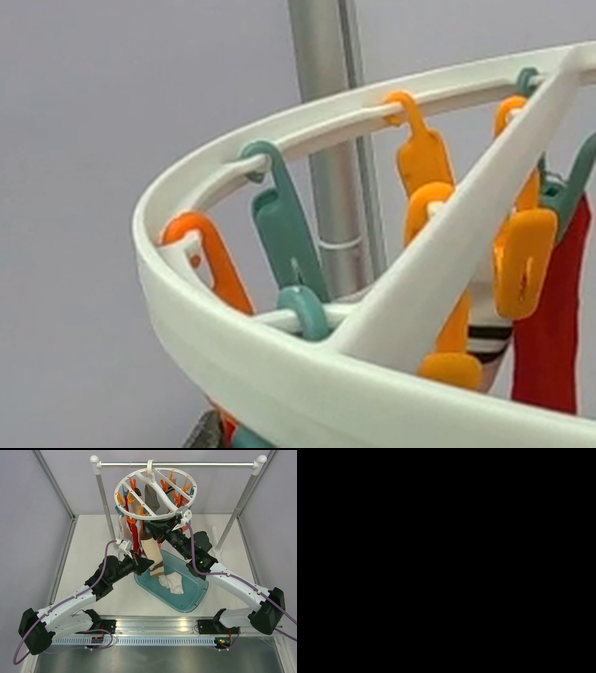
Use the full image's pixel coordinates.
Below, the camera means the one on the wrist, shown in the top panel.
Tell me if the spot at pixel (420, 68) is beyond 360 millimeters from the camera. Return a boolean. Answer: True
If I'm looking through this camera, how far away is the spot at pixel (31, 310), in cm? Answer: 72.7 centimeters
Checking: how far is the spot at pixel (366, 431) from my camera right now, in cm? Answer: 11.0 centimeters
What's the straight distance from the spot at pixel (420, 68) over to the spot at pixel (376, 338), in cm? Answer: 67.6 centimeters
